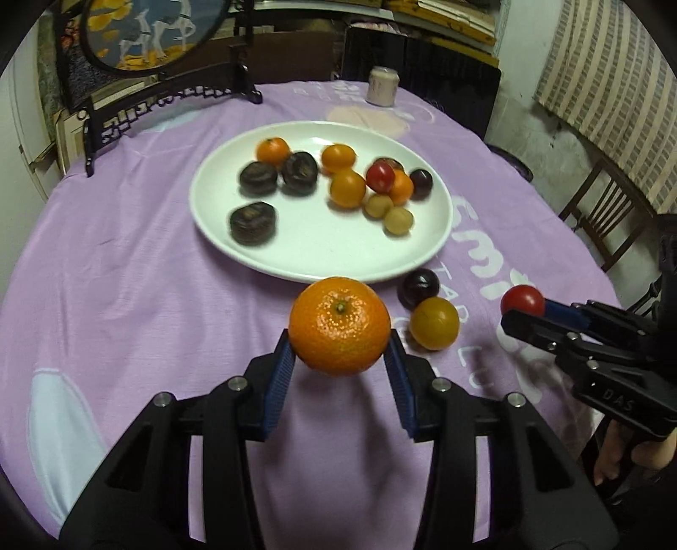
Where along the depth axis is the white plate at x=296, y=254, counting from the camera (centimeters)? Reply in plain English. The estimated depth of the white plate at x=296, y=254 from the camera is 20.7 centimeters.
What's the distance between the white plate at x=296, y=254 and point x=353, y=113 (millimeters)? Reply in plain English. The straight-line distance between the white plate at x=296, y=254 and point x=353, y=113 is 372 millimeters.
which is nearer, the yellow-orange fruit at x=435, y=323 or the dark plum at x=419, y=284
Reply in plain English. The nearer to the camera, of the yellow-orange fruit at x=435, y=323 and the dark plum at x=419, y=284, is the yellow-orange fruit.
